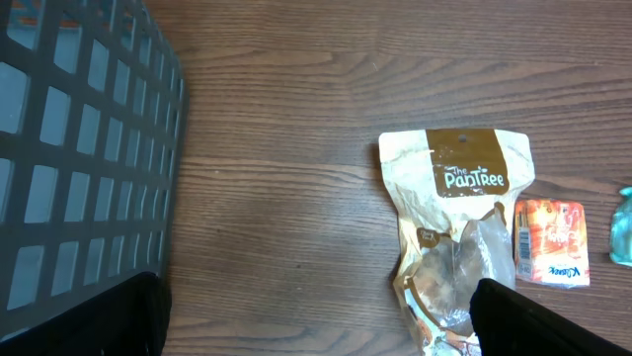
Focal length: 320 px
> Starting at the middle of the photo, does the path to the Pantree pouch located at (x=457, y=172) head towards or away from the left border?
away from
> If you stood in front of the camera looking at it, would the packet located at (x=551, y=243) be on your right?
no
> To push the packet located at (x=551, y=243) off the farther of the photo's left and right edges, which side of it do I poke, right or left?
right
